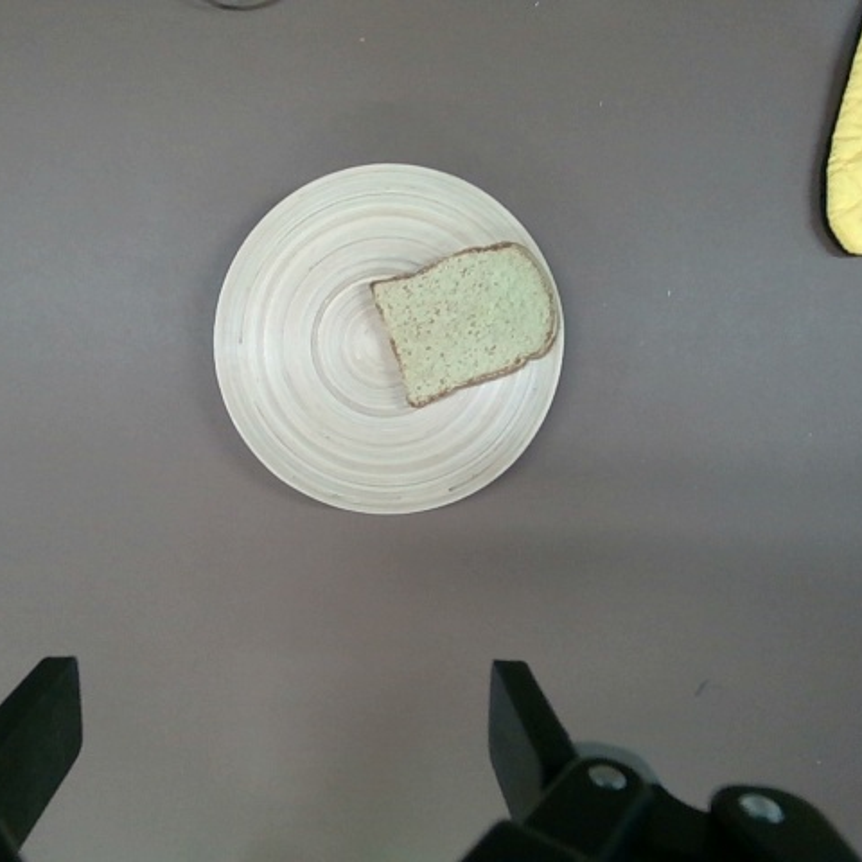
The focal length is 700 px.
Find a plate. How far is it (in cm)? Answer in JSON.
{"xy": [309, 376], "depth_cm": 63.6}
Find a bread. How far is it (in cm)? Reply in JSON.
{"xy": [469, 318], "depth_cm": 59.9}
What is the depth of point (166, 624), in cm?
67.3
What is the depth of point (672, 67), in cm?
61.1
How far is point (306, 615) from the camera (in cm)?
67.1
